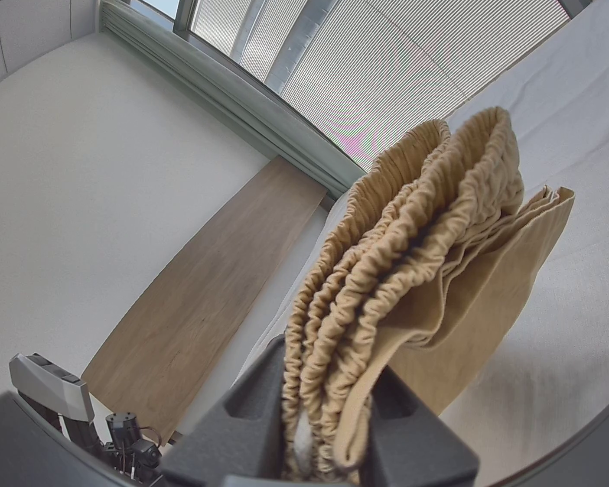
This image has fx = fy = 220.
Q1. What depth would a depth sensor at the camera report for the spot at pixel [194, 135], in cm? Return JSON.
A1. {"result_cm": 119.2}

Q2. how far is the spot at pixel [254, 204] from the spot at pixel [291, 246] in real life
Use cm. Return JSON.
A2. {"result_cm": 28.9}

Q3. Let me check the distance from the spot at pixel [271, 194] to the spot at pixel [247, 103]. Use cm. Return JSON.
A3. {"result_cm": 53.9}

